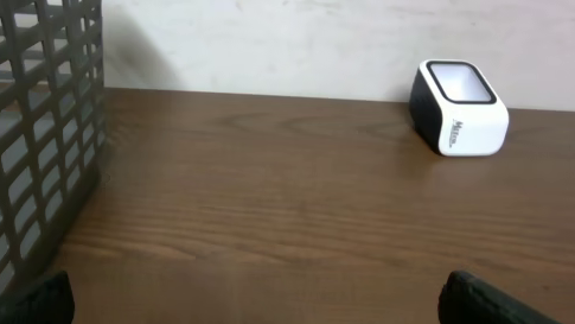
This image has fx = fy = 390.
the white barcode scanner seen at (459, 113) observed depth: 45.6 centimetres
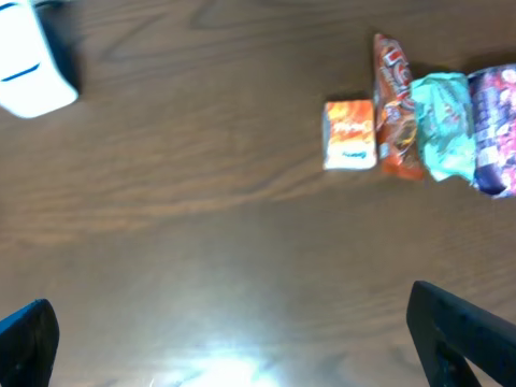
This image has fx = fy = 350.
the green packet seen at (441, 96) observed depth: 35.9 centimetres
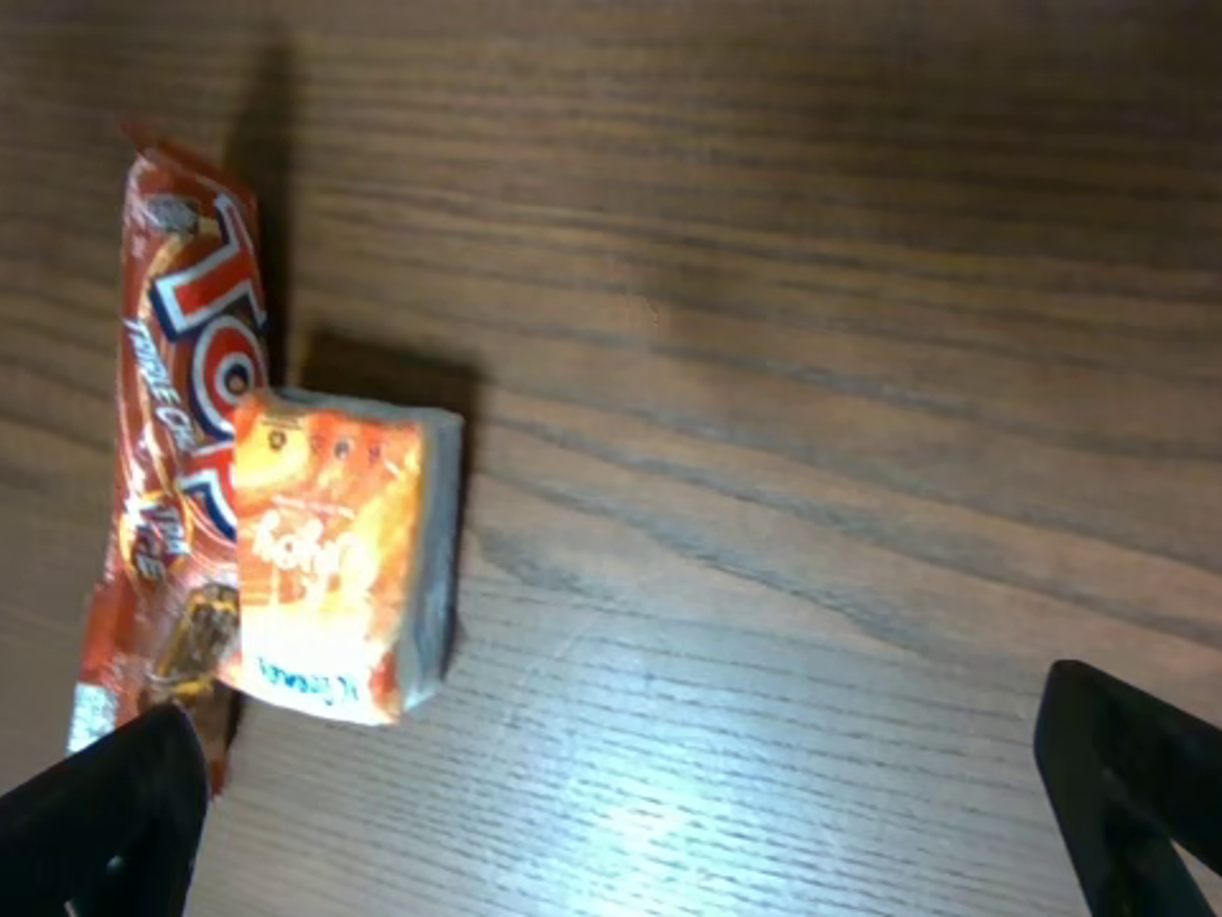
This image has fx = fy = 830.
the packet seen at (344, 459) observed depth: 18.5 centimetres
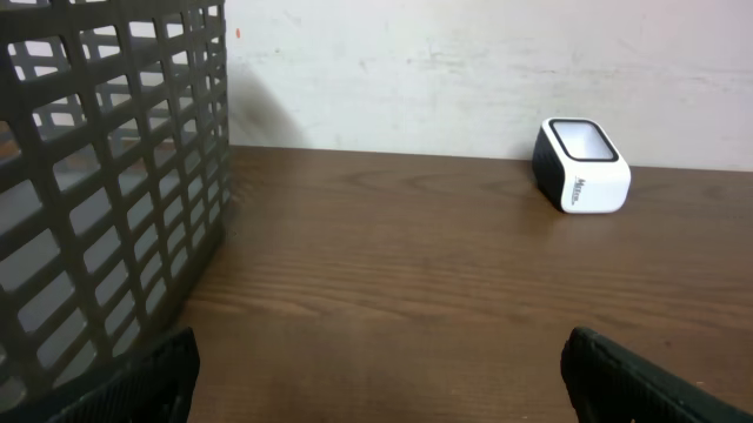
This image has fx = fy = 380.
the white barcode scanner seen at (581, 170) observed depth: 45.7 centimetres
